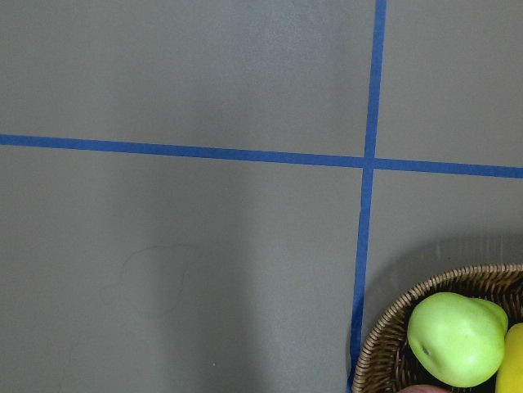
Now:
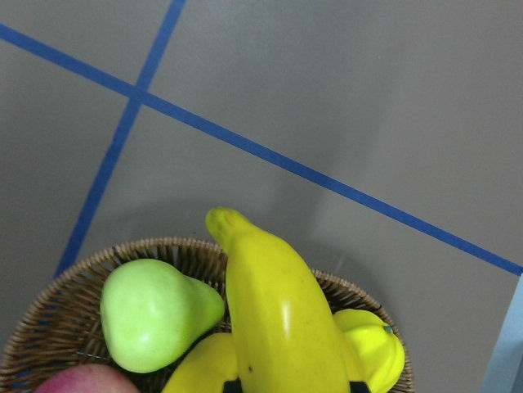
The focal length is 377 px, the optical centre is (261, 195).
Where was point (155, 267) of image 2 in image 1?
[454, 300]
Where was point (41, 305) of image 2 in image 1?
[369, 352]
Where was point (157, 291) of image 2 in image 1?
[472, 321]
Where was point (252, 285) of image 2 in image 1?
out of view
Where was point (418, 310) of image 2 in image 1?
out of view
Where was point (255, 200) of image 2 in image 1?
[492, 215]
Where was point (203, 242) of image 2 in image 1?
[479, 267]
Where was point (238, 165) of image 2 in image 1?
[467, 191]
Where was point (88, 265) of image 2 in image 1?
[394, 312]
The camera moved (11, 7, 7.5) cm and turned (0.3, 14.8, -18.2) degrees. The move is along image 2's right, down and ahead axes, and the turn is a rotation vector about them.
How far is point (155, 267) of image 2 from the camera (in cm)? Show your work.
Same point in image 1: (454, 300)
Lens distortion: small
With the camera's turn undone = (454, 300) rotated by (-0.3, -14.8, 18.2) degrees = (307, 330)
Shift in x = 307 - 155 = 152 px
Pixels from centre = 307 - 261 = 46 px
Depth = (focal length * move right - pixels from centre * move ahead) / shift = (377 * 11 - 46 * 7.5) / 152 = (4147 - 345) / 152 = 3802 / 152 = 25.0 cm
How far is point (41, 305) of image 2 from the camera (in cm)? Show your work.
Same point in image 1: (369, 352)
Lens distortion: small
With the camera's turn undone = (369, 352) rotated by (-0.3, -14.8, 18.2) degrees = (218, 361)
Shift in x = 218 - 41 = 177 px
Pixels from centre = 218 - 261 = -43 px
Depth = (focal length * move right - pixels from centre * move ahead) / shift = (377 * 11 - (-43) * 7.5) / 177 = (4147 - (-322.5)) / 177 = 4469.5 / 177 = 25.3 cm
